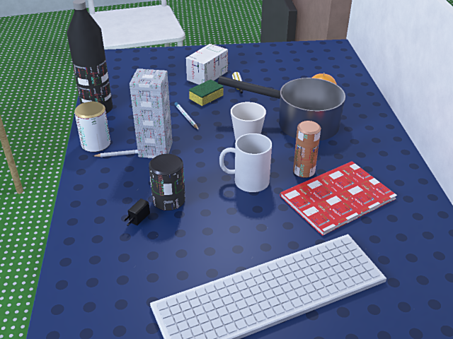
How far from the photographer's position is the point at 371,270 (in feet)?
3.474

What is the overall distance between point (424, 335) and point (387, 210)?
32.5cm

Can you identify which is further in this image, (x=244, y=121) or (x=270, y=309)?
(x=244, y=121)

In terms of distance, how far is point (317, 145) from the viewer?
1250mm

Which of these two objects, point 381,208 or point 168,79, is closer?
point 381,208

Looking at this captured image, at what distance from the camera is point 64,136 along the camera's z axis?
2752 millimetres

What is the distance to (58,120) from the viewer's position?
286.8 cm

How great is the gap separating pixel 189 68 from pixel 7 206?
1.189 metres

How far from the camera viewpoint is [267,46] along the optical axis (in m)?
1.849

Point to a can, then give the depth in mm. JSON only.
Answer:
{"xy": [306, 149], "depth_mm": 1244}

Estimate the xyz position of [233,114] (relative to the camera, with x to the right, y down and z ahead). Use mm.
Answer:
(17, -140, 1387)

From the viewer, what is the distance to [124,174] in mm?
1310

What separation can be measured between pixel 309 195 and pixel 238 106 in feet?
1.045

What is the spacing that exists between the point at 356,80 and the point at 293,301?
2.932 feet

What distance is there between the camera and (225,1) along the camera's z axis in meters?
4.167

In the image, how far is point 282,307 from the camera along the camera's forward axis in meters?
0.985

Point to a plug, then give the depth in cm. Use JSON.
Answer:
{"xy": [138, 212], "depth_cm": 115.4}

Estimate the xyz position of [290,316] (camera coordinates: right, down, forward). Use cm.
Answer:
(11.6, 26.5, 97.8)

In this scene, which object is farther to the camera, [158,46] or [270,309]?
[158,46]
